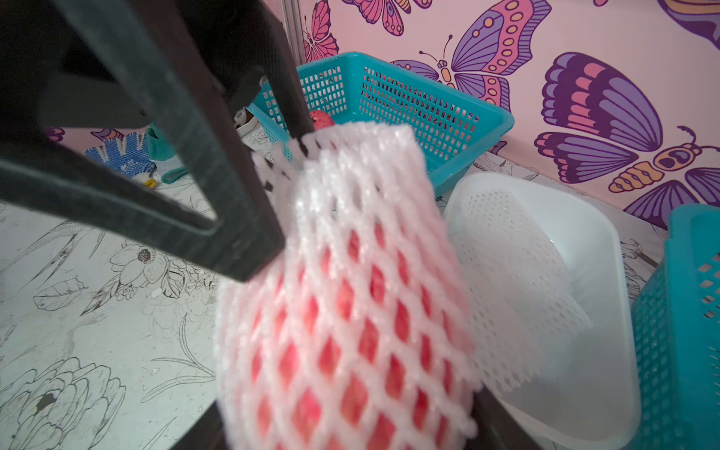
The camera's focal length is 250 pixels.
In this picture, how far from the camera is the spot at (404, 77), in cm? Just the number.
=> 42.9
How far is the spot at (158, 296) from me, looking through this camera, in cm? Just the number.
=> 29.9
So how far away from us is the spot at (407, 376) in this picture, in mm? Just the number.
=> 48
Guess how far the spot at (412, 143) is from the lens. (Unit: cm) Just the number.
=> 7.1
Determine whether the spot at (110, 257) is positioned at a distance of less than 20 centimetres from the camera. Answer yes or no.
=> no
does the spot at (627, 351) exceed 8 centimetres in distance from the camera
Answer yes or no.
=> yes
